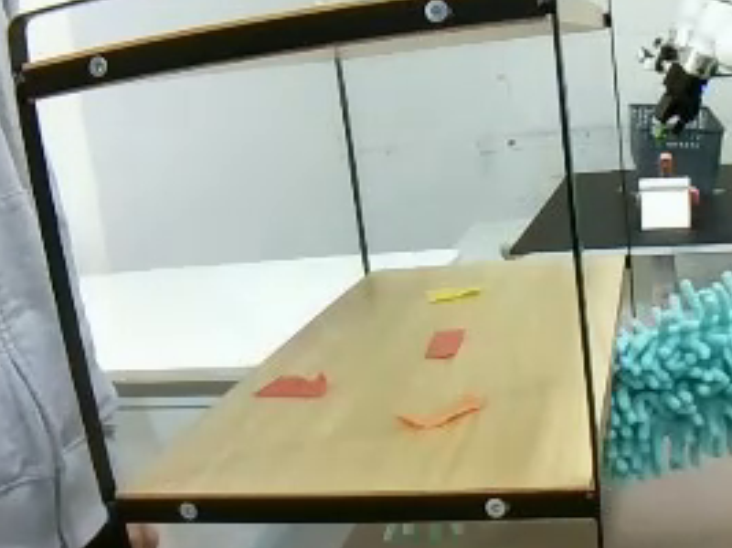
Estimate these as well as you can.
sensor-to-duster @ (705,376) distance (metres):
0.5
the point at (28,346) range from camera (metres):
0.6
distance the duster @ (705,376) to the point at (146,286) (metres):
1.3
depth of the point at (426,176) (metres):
3.5
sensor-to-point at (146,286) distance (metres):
1.7
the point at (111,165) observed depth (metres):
2.1
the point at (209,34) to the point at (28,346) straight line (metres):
0.4
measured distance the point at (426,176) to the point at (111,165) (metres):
1.6
